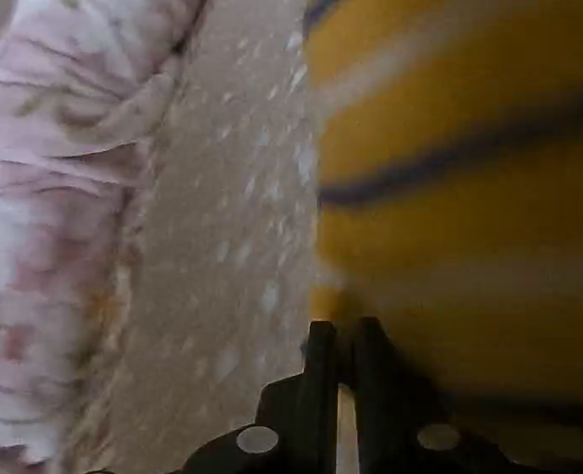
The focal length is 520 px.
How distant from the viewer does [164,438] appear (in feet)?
0.889

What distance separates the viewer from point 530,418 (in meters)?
0.083

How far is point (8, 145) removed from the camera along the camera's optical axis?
521mm

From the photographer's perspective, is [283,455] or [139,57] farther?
[139,57]

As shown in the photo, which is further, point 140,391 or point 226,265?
point 140,391

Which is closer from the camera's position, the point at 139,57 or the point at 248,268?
the point at 248,268

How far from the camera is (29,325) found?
553 millimetres

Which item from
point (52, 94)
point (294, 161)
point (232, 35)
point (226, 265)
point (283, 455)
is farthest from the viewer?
point (52, 94)

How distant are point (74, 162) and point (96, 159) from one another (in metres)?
0.028

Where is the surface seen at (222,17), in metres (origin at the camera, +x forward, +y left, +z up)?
(0.464, 0.069, 0.209)

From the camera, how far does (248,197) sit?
0.258m

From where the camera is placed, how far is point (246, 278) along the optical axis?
233 millimetres

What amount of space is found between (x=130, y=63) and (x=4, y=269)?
28.5 cm

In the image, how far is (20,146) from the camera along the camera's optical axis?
1.720 feet

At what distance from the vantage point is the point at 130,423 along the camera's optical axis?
0.337m

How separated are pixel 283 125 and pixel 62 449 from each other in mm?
541

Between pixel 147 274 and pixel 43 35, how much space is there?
0.334 meters

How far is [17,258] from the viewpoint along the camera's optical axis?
54.4 centimetres

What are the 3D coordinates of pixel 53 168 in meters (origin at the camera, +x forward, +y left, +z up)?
(0.550, 0.275, 0.075)

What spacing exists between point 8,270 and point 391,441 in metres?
0.581

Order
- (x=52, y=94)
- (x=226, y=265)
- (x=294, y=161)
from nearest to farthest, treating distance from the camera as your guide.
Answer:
(x=294, y=161) < (x=226, y=265) < (x=52, y=94)

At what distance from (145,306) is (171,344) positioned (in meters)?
0.082

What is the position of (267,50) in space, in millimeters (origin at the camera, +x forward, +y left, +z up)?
(306, 16, 115)
